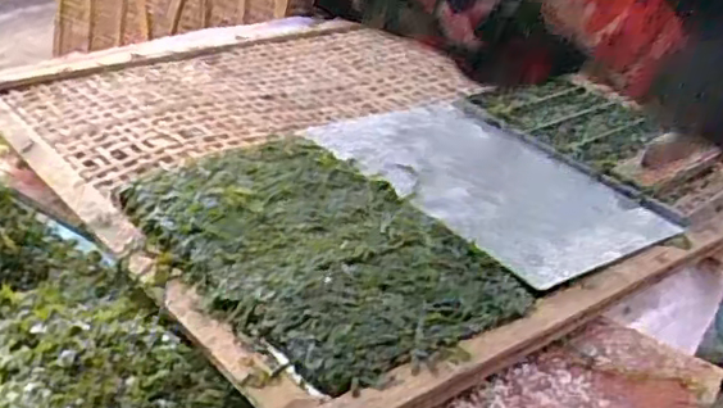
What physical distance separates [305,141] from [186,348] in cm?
36.5

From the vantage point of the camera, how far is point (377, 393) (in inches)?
21.57

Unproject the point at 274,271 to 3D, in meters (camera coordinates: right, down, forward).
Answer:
(-0.075, 0.058, 0.657)

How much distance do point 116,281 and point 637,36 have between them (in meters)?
0.624

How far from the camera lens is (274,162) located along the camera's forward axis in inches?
33.10

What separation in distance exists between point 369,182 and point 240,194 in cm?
14.4

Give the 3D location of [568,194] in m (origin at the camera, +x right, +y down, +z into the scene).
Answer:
(0.249, -0.012, 0.908)

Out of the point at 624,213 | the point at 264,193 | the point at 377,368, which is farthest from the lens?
the point at 624,213

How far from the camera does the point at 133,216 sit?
0.735 meters

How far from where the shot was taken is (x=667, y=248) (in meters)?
0.831

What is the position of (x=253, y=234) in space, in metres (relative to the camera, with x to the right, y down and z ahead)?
(-0.101, 0.028, 0.707)

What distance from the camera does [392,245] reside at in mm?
720

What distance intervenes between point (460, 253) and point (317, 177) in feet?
0.612

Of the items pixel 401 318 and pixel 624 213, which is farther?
pixel 624 213

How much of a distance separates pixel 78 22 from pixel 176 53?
1.420 metres

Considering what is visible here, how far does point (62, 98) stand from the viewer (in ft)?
3.345

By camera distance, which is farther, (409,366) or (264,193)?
(264,193)

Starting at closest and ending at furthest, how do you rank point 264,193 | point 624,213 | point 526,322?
point 526,322
point 264,193
point 624,213

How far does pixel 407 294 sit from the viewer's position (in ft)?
2.140

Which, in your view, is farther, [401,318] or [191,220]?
[191,220]

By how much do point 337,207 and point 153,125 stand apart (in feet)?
1.018

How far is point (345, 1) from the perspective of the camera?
0.273 m

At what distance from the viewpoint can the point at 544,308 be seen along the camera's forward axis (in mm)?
684
